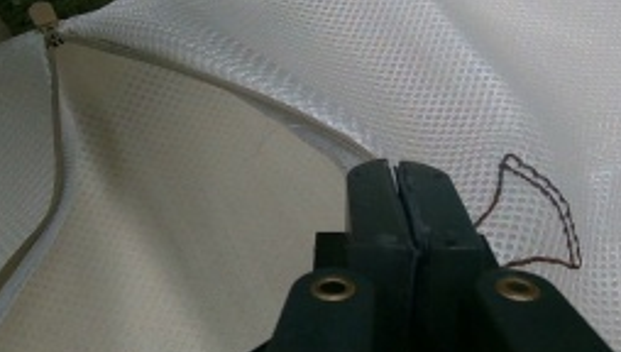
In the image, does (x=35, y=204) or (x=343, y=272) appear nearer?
(x=343, y=272)

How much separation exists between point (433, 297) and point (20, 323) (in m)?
0.20

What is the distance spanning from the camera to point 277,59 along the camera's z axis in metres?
0.27

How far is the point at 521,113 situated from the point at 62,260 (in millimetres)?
219

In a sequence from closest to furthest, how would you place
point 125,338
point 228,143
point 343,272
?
point 343,272, point 125,338, point 228,143

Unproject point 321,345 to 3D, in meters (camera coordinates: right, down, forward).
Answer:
(0.001, 0.020, 0.062)

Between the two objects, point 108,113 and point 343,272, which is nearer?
point 343,272

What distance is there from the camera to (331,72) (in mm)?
267

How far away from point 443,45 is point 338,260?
0.21 m

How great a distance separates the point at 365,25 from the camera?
28.2cm

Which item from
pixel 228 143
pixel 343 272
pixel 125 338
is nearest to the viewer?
pixel 343 272

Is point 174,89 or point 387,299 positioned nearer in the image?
point 387,299

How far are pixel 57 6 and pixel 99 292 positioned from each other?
153 millimetres

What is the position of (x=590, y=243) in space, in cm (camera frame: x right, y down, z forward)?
(12.2, 2.9, 22.3)

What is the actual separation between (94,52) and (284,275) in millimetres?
140

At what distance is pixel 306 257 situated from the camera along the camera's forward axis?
22.3 centimetres

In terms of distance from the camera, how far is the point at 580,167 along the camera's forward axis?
0.24m

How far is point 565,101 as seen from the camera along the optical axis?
0.26m

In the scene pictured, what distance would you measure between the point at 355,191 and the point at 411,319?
0.089ft

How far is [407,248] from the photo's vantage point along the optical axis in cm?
8.0

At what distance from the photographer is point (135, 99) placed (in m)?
0.26

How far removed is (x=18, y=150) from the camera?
240mm

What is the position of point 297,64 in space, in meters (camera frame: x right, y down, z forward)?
(-0.006, -0.056, 0.269)
